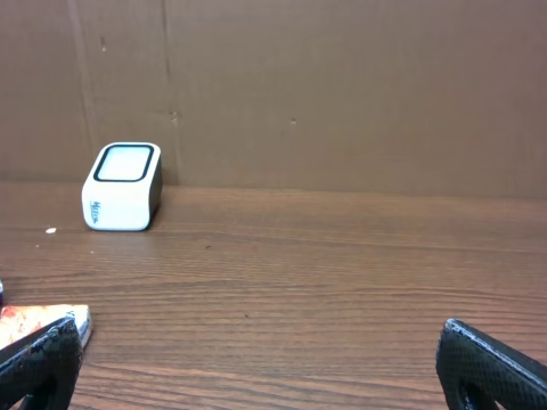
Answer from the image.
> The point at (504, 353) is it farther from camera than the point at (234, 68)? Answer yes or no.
No.
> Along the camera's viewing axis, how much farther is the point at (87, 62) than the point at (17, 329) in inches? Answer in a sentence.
The range offset of the point at (87, 62) beyond the point at (17, 329) is 10.6 inches.
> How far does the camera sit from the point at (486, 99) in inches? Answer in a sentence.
The estimated depth of the point at (486, 99) from the camera is 22.6 inches.
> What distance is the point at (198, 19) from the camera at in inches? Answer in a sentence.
Measured from the camera, the point at (198, 19) is 21.0 inches away.
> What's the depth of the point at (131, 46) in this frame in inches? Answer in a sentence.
The image puts the point at (131, 46) at a depth of 21.7 inches.
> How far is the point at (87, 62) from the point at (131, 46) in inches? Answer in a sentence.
The distance from the point at (87, 62) to the point at (131, 46) is 3.1 inches.
